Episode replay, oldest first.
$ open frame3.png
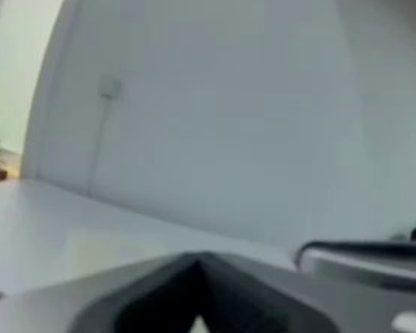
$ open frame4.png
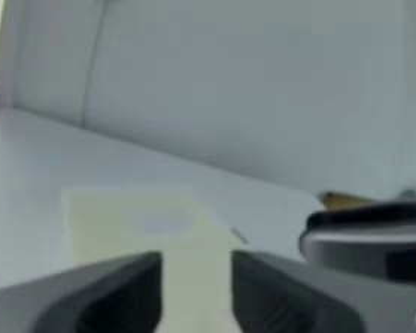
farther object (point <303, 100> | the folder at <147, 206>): point <303, 100>
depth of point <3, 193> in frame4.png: 0.326 metres
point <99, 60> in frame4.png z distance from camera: 0.638 metres
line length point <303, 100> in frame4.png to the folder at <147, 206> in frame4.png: 0.683 metres
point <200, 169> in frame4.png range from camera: 0.697 metres
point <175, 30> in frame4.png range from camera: 0.628 metres
